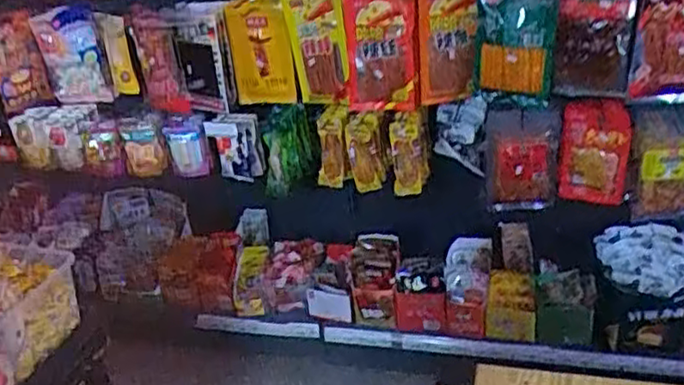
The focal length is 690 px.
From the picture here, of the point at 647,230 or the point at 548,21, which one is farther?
the point at 647,230

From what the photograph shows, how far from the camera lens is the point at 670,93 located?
147.6cm

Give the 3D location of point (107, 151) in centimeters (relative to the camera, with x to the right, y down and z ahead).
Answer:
(-68.7, -12.0, 201.6)

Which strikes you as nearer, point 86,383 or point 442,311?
point 86,383

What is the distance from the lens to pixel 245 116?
1711mm

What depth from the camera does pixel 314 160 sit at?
180.0cm

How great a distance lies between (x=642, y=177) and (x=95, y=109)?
1.44m

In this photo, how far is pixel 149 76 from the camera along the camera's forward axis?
6.039 ft

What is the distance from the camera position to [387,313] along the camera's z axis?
1798 millimetres

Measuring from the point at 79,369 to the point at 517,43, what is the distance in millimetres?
1084

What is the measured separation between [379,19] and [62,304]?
0.88 m

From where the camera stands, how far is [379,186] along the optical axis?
1.77 m

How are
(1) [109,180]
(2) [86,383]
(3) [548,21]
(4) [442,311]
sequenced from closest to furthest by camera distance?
(2) [86,383] → (3) [548,21] → (4) [442,311] → (1) [109,180]

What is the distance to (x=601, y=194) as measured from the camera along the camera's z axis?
1.68 meters

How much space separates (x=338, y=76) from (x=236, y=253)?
0.67m

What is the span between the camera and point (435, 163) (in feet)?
5.72

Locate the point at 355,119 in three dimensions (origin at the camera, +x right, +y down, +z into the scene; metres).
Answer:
(0.032, -0.175, 1.661)

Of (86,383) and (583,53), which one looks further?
(583,53)

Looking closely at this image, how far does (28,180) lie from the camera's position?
2174 millimetres

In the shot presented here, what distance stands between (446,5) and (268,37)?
427 millimetres

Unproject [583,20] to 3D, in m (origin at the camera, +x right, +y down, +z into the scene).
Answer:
(0.500, -0.357, 1.425)

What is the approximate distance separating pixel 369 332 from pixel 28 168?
1195 millimetres

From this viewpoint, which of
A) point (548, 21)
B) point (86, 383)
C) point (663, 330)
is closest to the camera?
point (86, 383)
